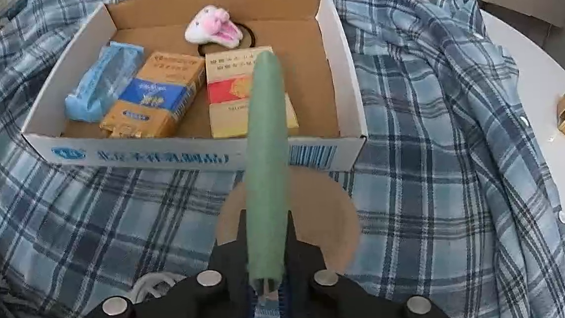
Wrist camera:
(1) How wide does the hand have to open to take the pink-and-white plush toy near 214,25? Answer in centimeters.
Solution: 4.9 centimeters.
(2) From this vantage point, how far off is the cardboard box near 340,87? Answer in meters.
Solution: 0.220 meters.
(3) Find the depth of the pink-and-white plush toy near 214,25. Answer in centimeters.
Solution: 25.8 centimeters.
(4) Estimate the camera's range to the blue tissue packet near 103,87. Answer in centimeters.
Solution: 22.3 centimeters.
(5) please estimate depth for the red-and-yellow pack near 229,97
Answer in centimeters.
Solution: 20.8 centimeters.
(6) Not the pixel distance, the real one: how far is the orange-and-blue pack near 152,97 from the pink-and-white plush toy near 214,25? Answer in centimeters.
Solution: 9.1 centimeters.
